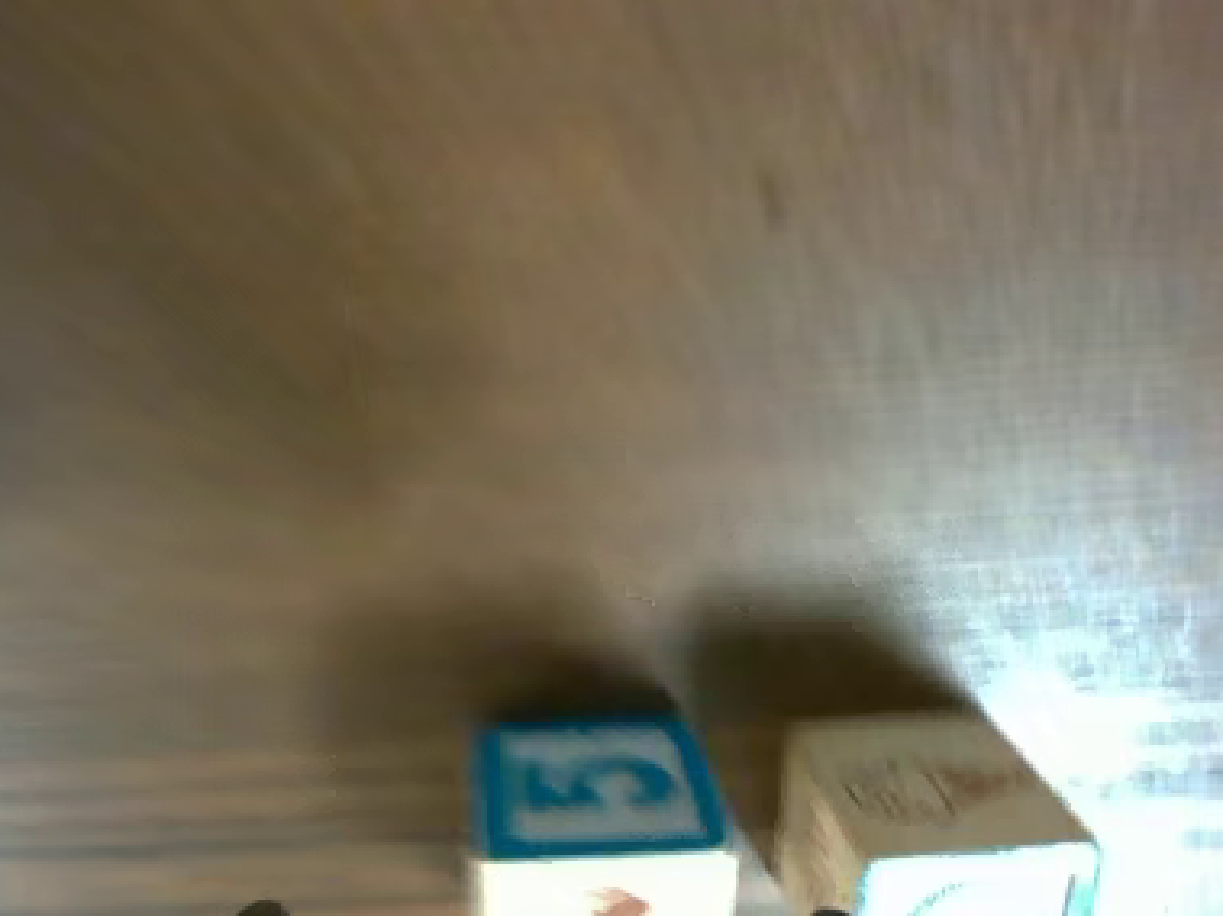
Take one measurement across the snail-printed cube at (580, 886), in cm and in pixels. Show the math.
Actual span ≈ 2.9 cm
Edge pixels: (472, 886), (734, 886)
Span in pixels = 734 - 472 = 262 px
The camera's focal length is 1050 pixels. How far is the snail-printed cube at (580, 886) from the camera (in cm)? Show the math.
Depth = focal length * actual span / span in pixels = 1050 * 2.9 / 262 = 11.6 cm
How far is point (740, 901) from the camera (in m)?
0.159
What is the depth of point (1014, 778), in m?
0.135
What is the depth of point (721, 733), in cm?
14.6
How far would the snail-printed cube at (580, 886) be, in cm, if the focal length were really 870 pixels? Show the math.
Depth = focal length * actual span / span in pixels = 870 * 2.9 / 262 = 9.6 cm
